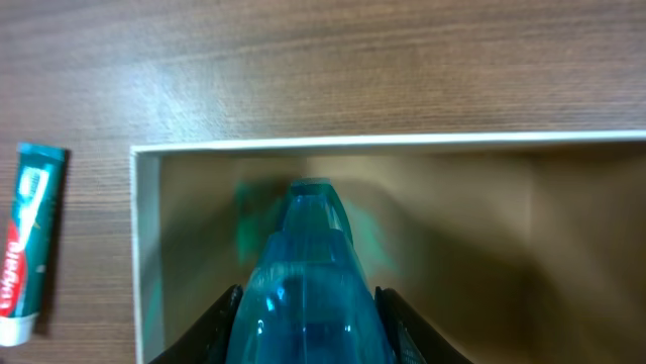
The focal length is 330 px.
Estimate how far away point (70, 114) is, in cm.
23.6
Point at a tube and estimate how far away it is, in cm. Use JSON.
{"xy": [41, 162], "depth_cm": 23.1}
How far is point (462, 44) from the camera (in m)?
0.198
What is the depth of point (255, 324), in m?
0.070
